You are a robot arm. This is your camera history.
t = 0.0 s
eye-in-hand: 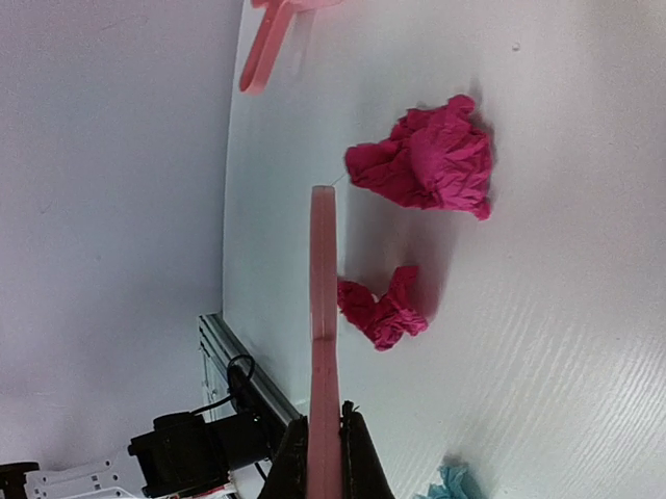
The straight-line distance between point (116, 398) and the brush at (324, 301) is 497 mm.
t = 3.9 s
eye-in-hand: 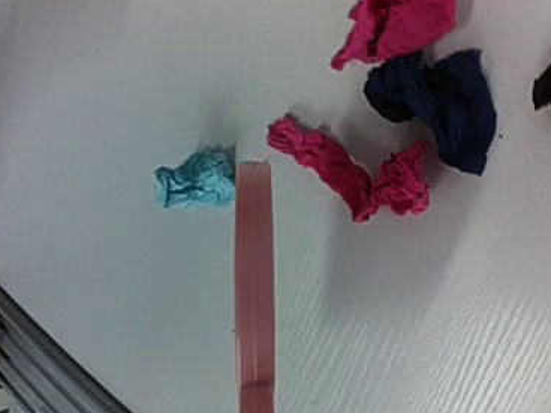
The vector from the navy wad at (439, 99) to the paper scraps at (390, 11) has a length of 51 mm.
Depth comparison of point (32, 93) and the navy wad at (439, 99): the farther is point (32, 93).
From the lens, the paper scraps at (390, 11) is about 243 mm away.
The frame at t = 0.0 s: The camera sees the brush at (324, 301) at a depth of 127 mm.
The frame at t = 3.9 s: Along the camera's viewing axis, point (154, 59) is 369 mm out.
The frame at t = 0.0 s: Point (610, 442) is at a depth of 111 mm.
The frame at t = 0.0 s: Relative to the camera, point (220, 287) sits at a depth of 498 mm.
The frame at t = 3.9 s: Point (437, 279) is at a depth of 262 mm.
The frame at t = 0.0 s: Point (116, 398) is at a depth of 448 mm.
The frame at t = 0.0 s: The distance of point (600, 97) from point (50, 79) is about 465 mm.
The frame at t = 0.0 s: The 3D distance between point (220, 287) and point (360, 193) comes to 329 mm.
